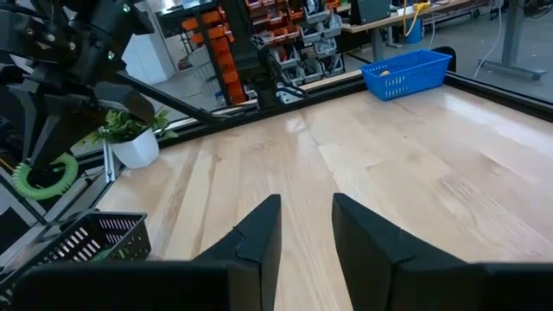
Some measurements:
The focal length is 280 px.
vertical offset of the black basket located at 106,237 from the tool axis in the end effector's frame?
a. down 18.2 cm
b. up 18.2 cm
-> a
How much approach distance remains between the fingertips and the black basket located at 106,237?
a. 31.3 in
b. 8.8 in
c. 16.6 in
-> b
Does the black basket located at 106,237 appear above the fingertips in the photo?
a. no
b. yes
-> a
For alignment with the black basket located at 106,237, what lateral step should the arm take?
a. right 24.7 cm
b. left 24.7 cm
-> b
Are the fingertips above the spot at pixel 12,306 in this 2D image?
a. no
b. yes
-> b
